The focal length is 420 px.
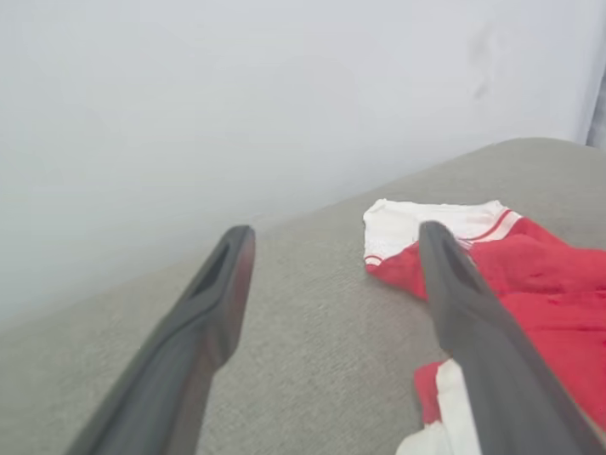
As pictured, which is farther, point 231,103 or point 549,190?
point 231,103

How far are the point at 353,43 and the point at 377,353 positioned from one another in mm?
462

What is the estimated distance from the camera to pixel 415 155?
29.42 inches

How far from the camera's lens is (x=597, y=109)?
104.0cm

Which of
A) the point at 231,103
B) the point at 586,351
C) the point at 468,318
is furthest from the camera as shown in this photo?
the point at 231,103

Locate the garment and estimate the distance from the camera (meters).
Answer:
(605, 322), 0.186 meters

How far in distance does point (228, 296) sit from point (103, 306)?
13.27 inches

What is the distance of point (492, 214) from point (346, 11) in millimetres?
361

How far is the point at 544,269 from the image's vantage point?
0.22 m

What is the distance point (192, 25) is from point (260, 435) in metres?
0.42

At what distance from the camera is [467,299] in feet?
0.25

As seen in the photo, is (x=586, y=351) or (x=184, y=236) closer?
(x=586, y=351)

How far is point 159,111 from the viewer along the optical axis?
49.8 centimetres

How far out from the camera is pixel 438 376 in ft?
0.69

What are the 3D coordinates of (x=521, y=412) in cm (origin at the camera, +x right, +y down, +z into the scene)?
(3.2, 2.7, 5.8)

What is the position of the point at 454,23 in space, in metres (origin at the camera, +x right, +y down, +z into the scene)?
(0.253, -0.345, 0.663)

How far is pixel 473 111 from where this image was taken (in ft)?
2.57

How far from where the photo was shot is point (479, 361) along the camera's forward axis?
6.9 cm
